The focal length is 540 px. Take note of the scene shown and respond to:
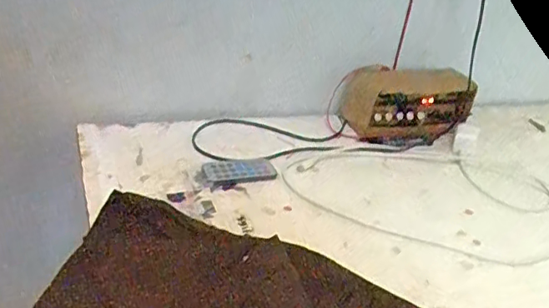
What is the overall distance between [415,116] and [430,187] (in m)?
0.14

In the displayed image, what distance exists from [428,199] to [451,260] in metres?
0.10

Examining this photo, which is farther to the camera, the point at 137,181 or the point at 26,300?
the point at 137,181

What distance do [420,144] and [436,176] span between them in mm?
75

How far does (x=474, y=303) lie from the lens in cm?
50.0

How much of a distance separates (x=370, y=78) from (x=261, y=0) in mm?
198

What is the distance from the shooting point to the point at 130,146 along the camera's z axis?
0.64m

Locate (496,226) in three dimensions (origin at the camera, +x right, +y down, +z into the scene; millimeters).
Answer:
(253, 82, 613)

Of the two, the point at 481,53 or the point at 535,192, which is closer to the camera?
the point at 535,192

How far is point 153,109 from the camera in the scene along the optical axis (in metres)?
0.72

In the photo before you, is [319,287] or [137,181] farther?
[137,181]

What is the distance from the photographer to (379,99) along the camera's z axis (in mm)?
754

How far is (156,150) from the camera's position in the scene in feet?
2.11

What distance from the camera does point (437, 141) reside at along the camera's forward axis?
754 mm

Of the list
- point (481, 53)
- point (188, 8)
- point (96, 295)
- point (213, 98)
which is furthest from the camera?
point (481, 53)

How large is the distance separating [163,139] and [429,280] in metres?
0.34

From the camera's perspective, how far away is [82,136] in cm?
63.1

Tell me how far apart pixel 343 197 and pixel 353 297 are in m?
0.18

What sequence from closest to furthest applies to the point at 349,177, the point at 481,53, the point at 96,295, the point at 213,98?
the point at 96,295 < the point at 349,177 < the point at 213,98 < the point at 481,53

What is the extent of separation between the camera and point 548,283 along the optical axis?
1.784 ft

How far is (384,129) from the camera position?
756 mm

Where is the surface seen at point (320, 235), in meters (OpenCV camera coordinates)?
(0.048, 0.084, 0.557)

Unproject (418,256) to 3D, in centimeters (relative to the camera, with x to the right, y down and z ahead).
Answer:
(14.8, 10.6, 55.6)
